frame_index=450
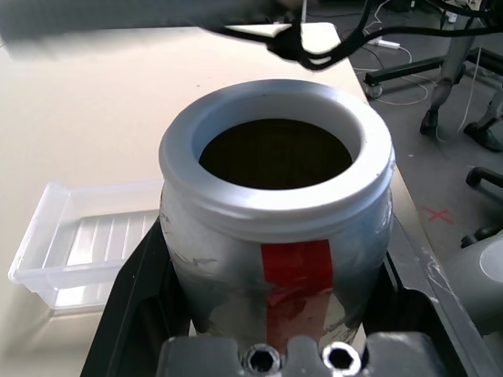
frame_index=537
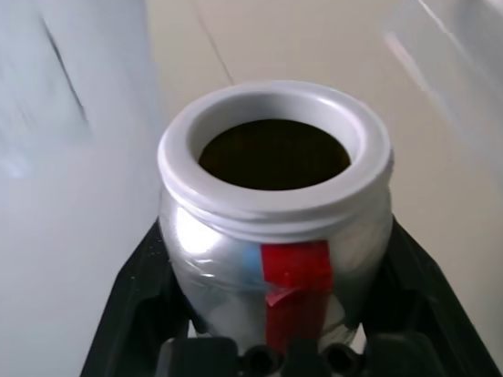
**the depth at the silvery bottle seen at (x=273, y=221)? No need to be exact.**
Estimated at 63 millimeters.

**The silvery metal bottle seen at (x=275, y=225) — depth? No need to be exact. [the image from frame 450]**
The camera is 69 millimeters from the silvery metal bottle seen at (x=275, y=225).

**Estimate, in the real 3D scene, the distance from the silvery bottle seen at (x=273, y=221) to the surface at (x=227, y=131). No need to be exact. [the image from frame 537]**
I get 36 millimeters.

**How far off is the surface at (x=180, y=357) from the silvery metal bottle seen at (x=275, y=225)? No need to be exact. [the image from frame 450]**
It comes to 31 millimeters.

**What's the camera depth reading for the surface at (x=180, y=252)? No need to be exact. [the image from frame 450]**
85 millimeters, roughly.

